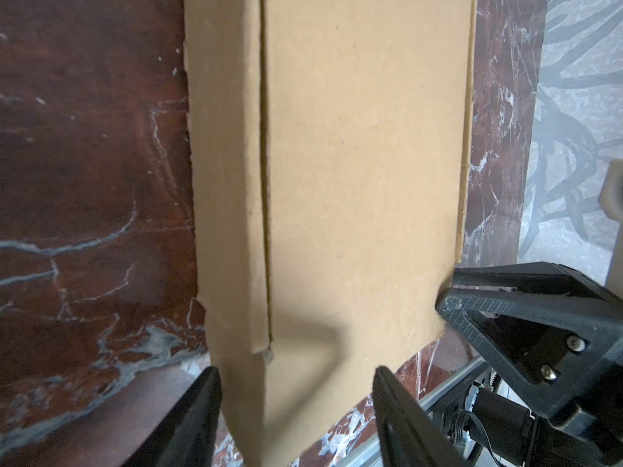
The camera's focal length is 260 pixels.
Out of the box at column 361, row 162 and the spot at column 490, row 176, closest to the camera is the box at column 361, row 162.
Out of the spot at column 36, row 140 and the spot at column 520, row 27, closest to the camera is the spot at column 36, row 140.
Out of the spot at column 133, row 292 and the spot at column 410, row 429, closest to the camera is the spot at column 410, row 429.
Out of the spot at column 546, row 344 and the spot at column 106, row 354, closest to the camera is the spot at column 106, row 354.
